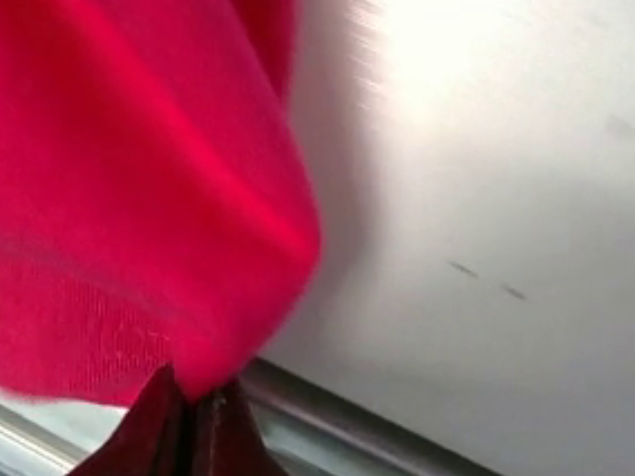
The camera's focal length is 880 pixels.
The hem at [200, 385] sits 133 mm from the camera.
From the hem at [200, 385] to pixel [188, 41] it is 53 mm.
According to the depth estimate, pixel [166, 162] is 119 mm from the camera.
